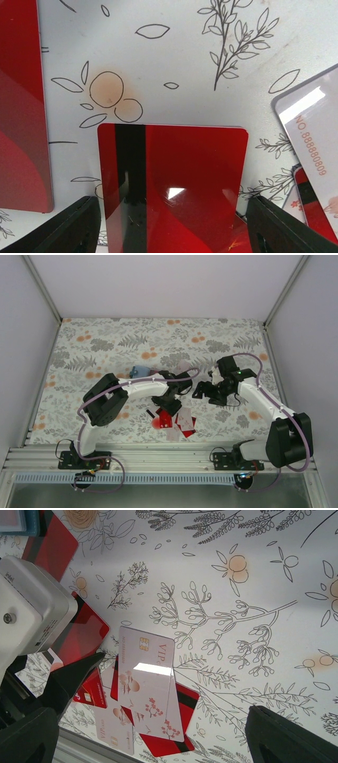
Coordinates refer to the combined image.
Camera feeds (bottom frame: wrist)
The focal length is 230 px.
In this picture, the striped red card located at (187,713) is left of the gripper or right?
=> right
How far from the camera would you say the white VIP card located at (149,679) is, in centimetres? Just the number.
=> 20.8
What's the lateral misalignment of the white VIP card located at (149,679) relative to the jaws, in centimetres? Just the number. Use signs: + is right.
=> -0.5
